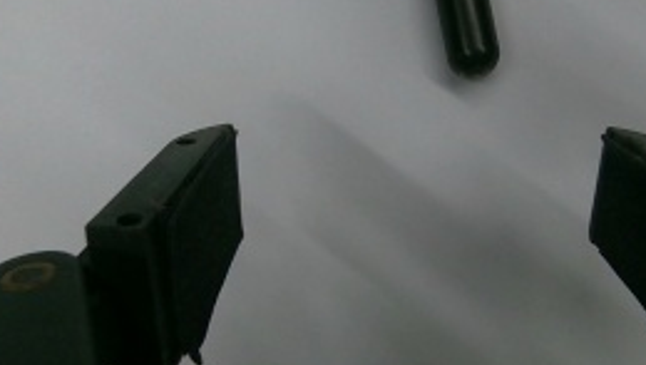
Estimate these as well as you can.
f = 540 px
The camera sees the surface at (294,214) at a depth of 13 centimeters.
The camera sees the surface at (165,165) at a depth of 8 centimeters.
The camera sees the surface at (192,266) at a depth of 8 centimeters.
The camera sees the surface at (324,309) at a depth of 13 centimeters.
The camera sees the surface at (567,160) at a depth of 12 centimeters.
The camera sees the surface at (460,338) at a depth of 13 centimeters.
